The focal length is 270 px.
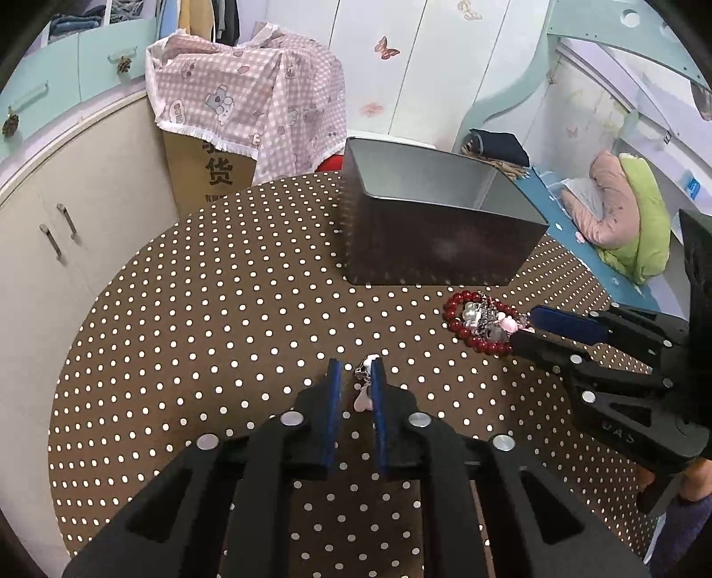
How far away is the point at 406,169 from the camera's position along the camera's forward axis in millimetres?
216

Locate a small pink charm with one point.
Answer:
(365, 391)

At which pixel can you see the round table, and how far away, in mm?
[223, 311], 157 mm

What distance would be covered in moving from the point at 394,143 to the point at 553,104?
5.650ft

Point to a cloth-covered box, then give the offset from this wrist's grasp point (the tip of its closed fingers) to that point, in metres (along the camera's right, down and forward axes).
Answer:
(240, 116), offset (-0.311, -0.521, 0.437)

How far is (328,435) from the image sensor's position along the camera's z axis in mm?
69

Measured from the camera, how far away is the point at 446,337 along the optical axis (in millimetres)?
173

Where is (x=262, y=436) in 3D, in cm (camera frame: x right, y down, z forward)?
(-2.6, 3.7, 6.4)

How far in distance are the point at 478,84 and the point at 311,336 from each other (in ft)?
5.280

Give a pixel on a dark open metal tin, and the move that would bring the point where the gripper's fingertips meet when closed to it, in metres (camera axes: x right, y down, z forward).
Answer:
[427, 222], offset (0.041, -0.078, 0.020)

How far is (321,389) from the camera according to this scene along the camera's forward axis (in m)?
0.090

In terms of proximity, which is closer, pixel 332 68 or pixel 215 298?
pixel 215 298

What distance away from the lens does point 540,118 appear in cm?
110.0

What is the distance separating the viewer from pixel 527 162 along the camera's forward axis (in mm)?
1104

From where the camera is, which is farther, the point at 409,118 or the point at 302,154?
the point at 409,118

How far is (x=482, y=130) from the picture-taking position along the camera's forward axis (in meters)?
1.150

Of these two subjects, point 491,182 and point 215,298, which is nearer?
point 215,298

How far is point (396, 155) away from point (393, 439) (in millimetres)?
207

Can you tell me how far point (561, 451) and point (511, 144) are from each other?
1476 mm

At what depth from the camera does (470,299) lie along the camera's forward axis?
0.618ft

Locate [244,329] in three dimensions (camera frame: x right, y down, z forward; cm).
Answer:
(-6.7, 1.8, 15.3)
